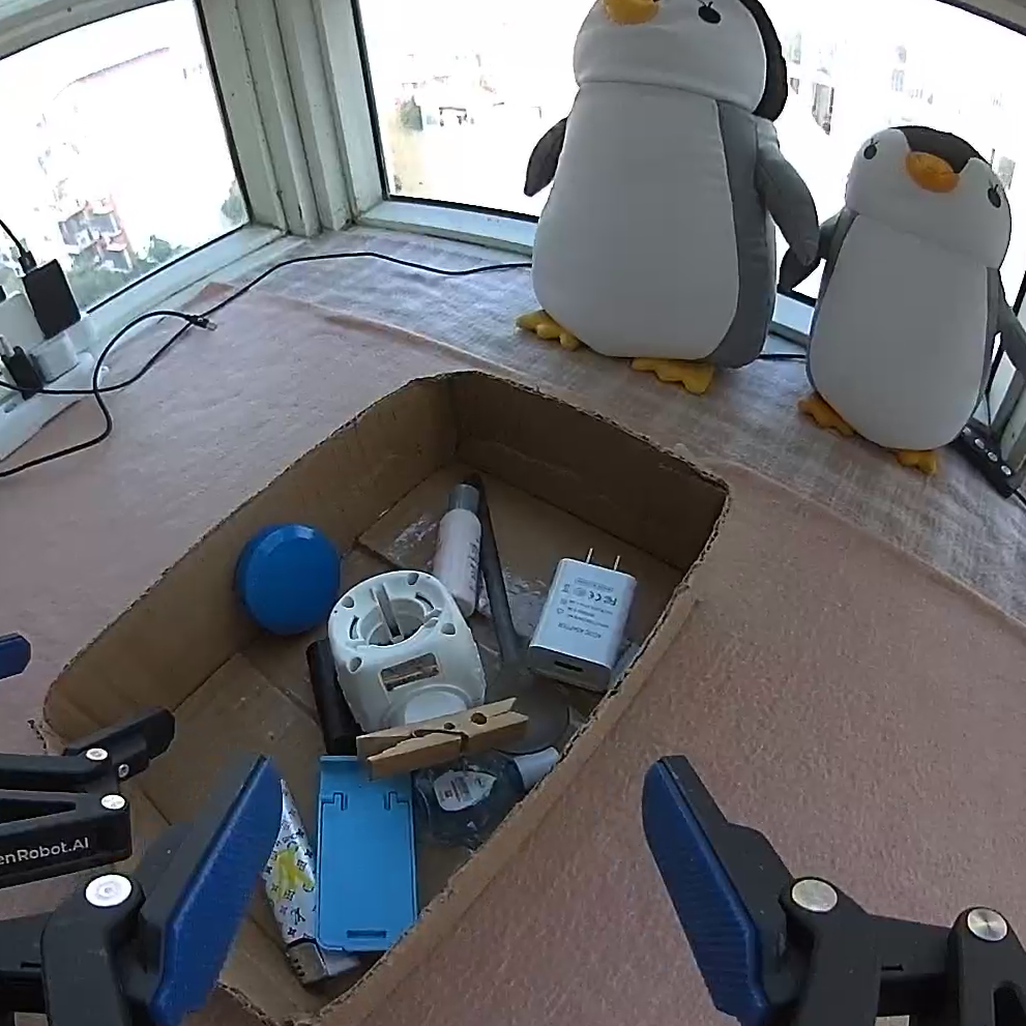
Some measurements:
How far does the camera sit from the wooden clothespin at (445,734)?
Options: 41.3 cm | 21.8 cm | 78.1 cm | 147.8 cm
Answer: 21.8 cm
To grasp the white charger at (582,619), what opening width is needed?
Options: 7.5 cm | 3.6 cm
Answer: 3.6 cm
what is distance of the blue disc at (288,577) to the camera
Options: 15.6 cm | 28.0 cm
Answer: 28.0 cm
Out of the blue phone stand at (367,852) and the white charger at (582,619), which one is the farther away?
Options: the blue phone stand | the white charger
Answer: the white charger
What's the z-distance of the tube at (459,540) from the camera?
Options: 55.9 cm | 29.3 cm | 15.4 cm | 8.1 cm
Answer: 29.3 cm
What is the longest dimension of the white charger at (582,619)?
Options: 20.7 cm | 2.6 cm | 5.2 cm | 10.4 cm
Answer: 5.2 cm
